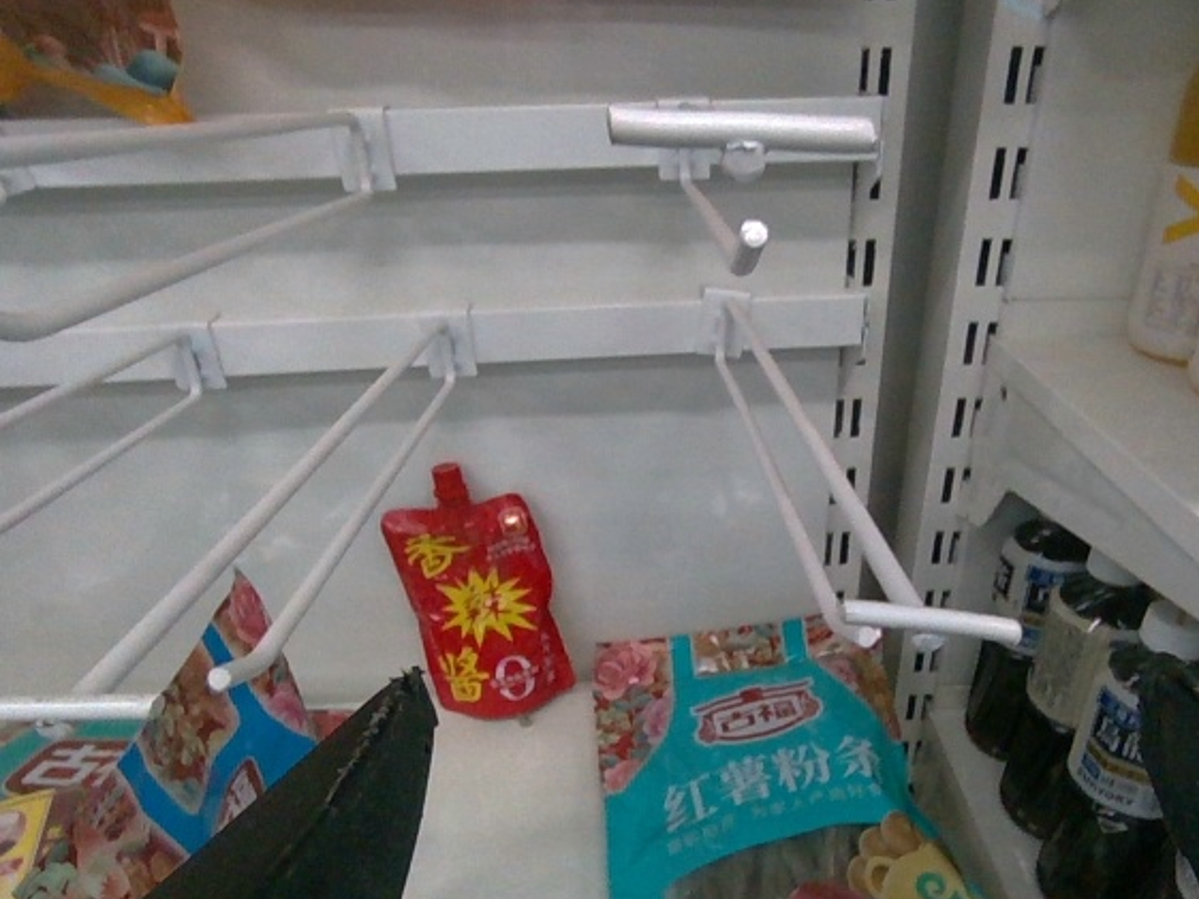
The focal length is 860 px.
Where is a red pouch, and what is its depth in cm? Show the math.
Location: (473, 562)
Opposite edges: (416, 612), (548, 568)
Span in pixels = √((548 - 416)² + (612 - 568)²) = 139 px
Actual span ≈ 8.7 cm
Depth = focal length × actual span / span in pixels = 860 × 8.7 / 139 = 53.8 cm
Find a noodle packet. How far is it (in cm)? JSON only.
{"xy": [781, 876], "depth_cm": 41.5}
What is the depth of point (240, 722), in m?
0.300
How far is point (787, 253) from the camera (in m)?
0.475
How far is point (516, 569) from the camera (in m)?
0.537
